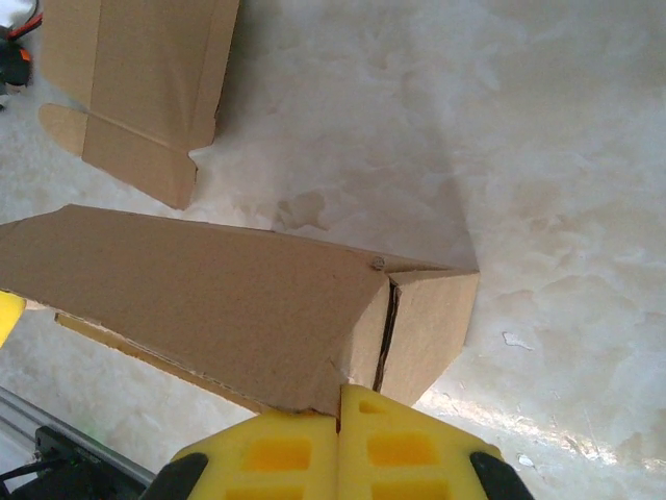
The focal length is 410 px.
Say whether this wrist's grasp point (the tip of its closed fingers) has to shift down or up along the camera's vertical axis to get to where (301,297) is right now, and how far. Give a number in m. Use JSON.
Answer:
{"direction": "up", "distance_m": 0.025}

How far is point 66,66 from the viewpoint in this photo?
39.6 centimetres

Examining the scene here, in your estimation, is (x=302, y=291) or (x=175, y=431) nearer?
(x=302, y=291)

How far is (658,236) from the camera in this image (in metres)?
0.198

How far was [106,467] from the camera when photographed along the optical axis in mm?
441

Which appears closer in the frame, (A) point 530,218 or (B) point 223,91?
(A) point 530,218

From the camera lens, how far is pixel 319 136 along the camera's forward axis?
28.2 cm

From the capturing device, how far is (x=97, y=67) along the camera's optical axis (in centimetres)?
38.6

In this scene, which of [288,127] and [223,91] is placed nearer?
[288,127]

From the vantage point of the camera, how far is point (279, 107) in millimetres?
295

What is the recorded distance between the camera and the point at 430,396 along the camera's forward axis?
0.262 metres

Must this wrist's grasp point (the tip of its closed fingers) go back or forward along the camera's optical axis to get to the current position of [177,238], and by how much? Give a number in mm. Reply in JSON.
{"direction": "forward", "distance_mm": 35}

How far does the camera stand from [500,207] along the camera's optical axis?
0.232 meters

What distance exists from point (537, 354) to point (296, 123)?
0.214m

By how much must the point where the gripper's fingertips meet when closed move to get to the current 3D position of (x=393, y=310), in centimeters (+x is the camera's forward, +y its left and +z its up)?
(1.3, -1.5, 2.1)

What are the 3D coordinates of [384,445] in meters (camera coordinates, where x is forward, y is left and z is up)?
(0.071, -0.009, -0.033)

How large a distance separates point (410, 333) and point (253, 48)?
0.861ft

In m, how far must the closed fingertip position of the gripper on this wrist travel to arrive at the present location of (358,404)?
0.014

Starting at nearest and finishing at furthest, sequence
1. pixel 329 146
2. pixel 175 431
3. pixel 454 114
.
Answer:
pixel 454 114 → pixel 329 146 → pixel 175 431

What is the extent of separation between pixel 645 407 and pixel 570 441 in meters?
0.042

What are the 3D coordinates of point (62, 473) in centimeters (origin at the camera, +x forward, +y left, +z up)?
(43.4, 29.0, -23.5)

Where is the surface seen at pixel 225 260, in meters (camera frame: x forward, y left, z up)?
(0.112, 0.030, -0.002)

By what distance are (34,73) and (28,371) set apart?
1.177 feet

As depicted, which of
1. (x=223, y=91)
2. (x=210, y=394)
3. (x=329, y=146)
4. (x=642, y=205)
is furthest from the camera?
(x=210, y=394)

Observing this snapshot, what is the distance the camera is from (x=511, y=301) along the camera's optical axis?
0.234m

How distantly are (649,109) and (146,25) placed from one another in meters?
0.372
